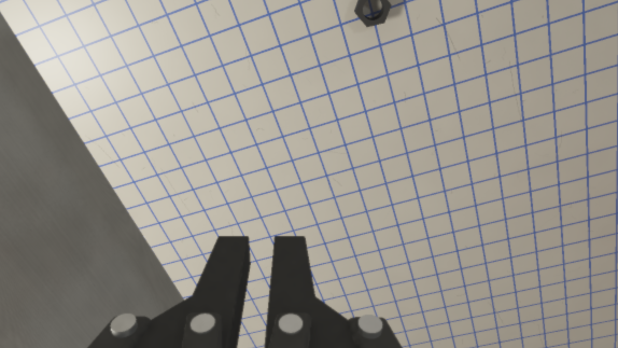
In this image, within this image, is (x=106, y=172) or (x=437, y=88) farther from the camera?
(x=106, y=172)

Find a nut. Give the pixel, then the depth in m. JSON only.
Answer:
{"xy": [382, 13], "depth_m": 0.259}

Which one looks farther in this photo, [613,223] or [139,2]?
[613,223]

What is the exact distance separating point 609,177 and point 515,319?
0.516 ft

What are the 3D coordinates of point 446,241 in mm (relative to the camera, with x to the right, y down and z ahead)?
(115, 57, 358)

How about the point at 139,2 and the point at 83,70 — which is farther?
the point at 83,70

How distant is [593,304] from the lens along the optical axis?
39.2cm

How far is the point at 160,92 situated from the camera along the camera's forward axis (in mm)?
294

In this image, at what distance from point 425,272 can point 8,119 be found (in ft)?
1.99

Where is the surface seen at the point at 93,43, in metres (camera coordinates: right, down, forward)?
(-0.144, -0.087, 0.278)

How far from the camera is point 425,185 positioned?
0.33 m

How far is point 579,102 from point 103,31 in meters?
0.33

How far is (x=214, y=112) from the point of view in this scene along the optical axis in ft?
0.99

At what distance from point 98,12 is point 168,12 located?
0.05 metres

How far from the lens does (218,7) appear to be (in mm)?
266

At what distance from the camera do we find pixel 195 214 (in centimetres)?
34.6

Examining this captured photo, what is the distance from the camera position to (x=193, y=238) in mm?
358

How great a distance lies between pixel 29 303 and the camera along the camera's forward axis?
21.83 inches
